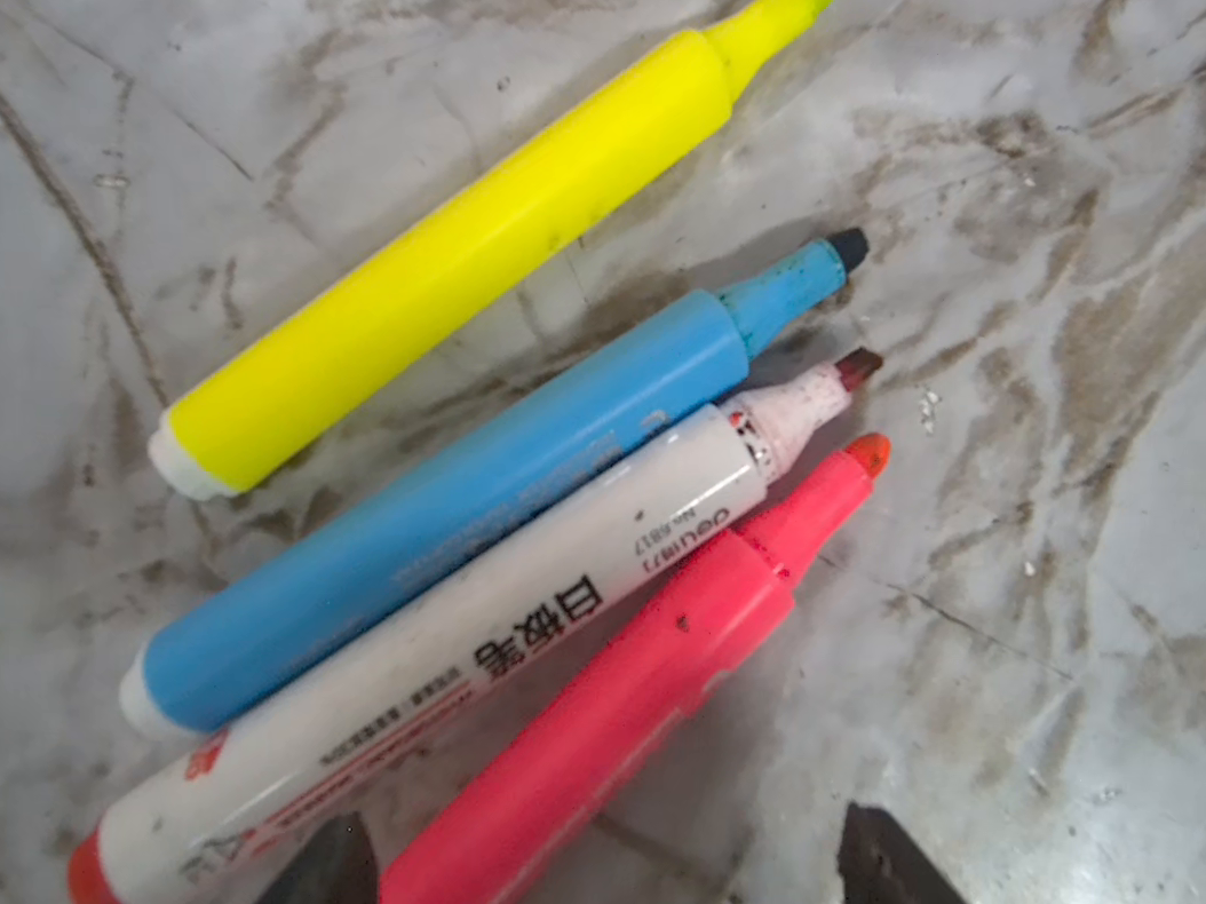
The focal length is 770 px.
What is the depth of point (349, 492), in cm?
12.0
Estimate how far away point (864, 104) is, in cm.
12.7
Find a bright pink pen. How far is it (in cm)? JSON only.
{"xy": [516, 815], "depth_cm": 10.4}
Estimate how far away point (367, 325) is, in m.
0.111
